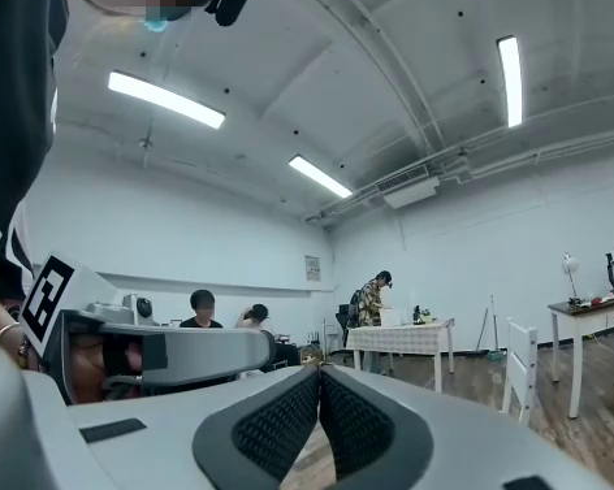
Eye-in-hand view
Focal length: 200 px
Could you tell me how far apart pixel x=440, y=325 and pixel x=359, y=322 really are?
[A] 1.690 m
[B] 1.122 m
[B]
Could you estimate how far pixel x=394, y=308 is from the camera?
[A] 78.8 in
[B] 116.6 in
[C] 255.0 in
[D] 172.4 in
[A]
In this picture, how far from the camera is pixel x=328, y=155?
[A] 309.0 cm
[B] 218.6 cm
[A]
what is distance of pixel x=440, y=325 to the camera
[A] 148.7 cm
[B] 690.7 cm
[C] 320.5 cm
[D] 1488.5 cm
[A]
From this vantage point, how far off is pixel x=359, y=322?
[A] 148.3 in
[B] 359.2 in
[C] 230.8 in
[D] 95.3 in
[D]
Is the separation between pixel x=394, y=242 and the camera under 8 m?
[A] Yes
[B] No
[A]
